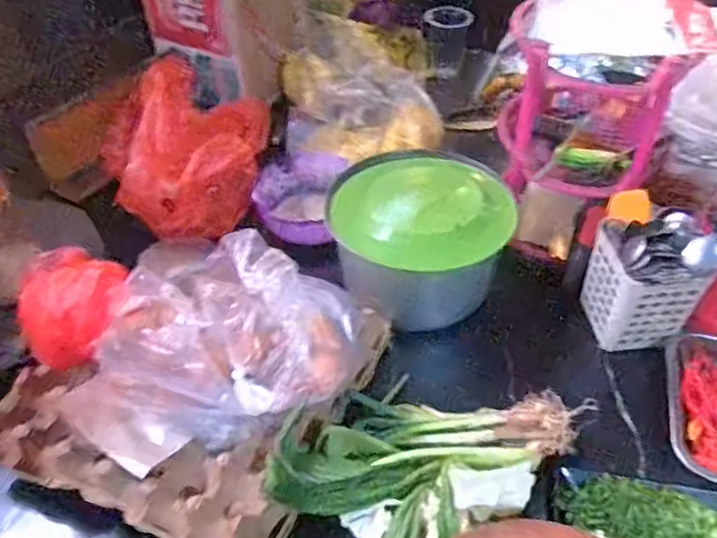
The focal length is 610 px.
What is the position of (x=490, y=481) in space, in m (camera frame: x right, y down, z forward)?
(0.128, 0.206, 0.588)

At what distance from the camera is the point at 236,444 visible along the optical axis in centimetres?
62.5

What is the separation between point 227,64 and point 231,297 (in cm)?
56.2

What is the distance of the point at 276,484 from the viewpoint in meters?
0.601

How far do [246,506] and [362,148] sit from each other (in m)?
0.567

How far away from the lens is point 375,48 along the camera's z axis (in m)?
1.140

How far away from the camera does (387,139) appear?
0.982 m

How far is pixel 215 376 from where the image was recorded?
59.9cm

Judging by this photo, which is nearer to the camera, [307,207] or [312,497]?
[312,497]

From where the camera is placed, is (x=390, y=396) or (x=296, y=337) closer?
(x=296, y=337)

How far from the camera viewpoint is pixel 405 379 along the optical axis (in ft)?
2.397

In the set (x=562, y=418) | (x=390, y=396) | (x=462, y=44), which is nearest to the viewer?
(x=562, y=418)

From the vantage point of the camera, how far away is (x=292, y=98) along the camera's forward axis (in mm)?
1058

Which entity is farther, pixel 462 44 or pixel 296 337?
pixel 462 44

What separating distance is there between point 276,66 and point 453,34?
0.381m

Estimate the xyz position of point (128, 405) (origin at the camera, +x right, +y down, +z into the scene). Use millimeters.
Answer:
(-225, 134, 622)

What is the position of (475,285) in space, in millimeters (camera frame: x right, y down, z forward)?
(156, 22, 807)

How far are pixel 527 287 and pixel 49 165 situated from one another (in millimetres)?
747

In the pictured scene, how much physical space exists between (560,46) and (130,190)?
1.911 feet

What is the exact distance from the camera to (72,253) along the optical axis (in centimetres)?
71.1

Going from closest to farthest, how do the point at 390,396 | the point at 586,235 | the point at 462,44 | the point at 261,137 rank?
the point at 390,396, the point at 586,235, the point at 261,137, the point at 462,44

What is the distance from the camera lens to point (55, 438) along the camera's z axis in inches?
25.13

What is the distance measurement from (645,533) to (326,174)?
63.7cm
